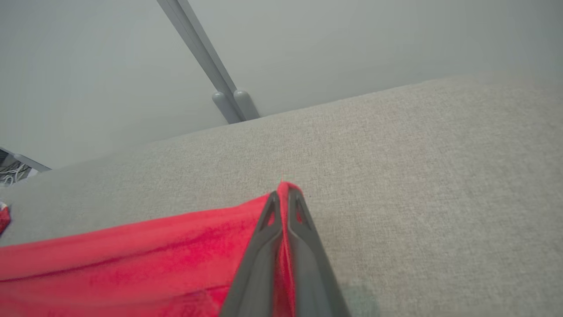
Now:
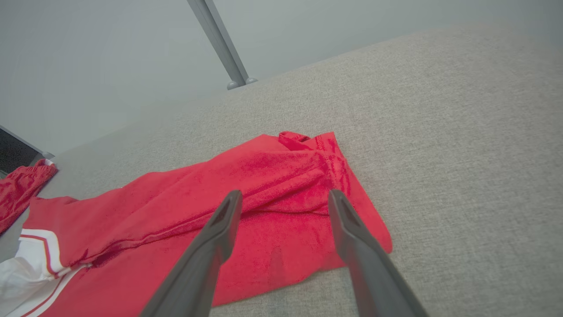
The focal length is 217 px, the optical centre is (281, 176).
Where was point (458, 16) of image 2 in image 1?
[494, 39]
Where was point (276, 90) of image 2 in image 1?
[260, 163]
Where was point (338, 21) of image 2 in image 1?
[346, 34]
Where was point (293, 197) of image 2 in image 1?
out of view
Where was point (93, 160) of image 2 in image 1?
[38, 224]
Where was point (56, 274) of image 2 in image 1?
out of view
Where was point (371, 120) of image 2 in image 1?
[385, 275]
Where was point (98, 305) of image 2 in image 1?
out of view
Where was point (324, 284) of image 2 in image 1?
out of view
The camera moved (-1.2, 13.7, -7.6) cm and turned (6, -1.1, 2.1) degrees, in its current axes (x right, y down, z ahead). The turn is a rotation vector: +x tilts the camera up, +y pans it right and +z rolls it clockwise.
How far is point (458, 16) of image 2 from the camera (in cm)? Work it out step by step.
In image 1: (494, 39)
Lens distortion: too large to triangulate
Depth by eye: about 47.5 cm
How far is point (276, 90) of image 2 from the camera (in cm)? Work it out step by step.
In image 1: (260, 163)
Lens distortion: small
With the camera's turn undone = (260, 163) rotated by (-6, 1.1, -2.1) degrees = (264, 186)
Shift in y = 186 - 90 = 96 px
Pixels from centre = 186 - 176 = 10 px
Depth = (focal length * move down - pixels from centre * move ahead) / shift = (217 * 13.7 - 10 * (-7.6)) / 96 = (2972.9 - (-76)) / 96 = 3048.9 / 96 = 31.8 cm
